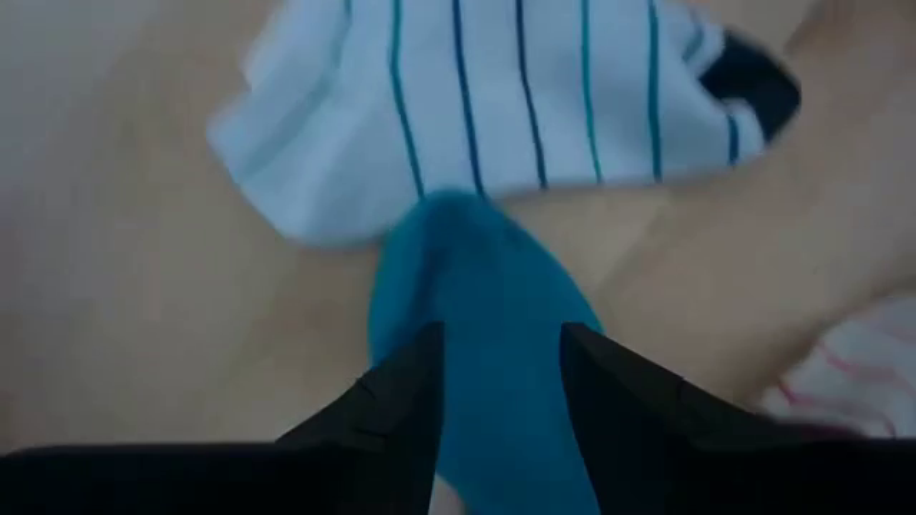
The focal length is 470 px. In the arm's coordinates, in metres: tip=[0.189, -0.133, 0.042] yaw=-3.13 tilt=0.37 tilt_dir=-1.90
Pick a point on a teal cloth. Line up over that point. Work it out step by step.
Teal cloth: pixel (487, 344)
Where the gripper would land: (478, 322)
Error right in the image ≈ 0.002 m
Error up in the image ≈ -0.007 m
Image right, in the arm's axes = (cos(yaw), sin(yaw)) = (cos(-3.13), sin(-3.13)) = (-1.000, -0.012)
Image up, in the arm's axes = (-sin(yaw), cos(yaw)) = (0.012, -1.000)
Move = error right · image right + error up · image up = 0.002 · (-1.000, -0.012) + (-0.007) · (0.012, -1.000) = (-0.002, 0.007) m
New position = tip + move = (0.189, -0.133) + (-0.002, 0.007) = (0.187, -0.126) m
Length of the move = √((-0.002)² + 0.007²) = 0.007 m
Lined up before moving (within 0.02 m)? 0.007 < 0.02, so yes
